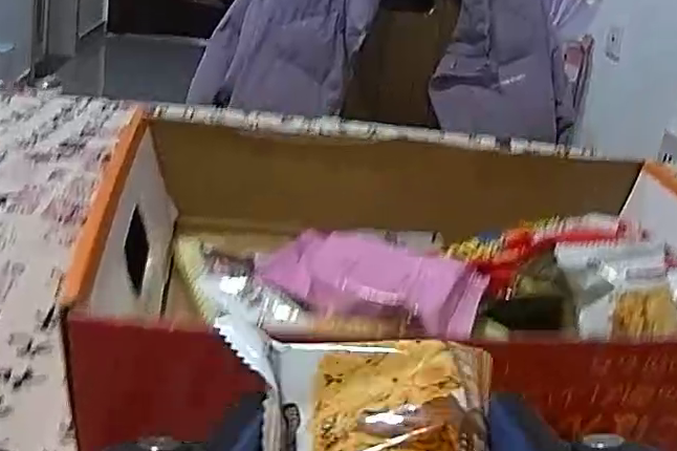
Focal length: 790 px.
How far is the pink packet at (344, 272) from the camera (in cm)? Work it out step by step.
Real size: about 10.1 cm
Opposite edges: (261, 256), (479, 300)
Size in the image = sqrt((479 - 261)^2 + (300 - 256)^2) = 222 px
Distance from the camera = focal length * real size / size in the image = 790 * 10.1 / 222 = 35.9 cm
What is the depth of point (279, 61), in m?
1.222
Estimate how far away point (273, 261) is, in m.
0.347
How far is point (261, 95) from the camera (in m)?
1.231
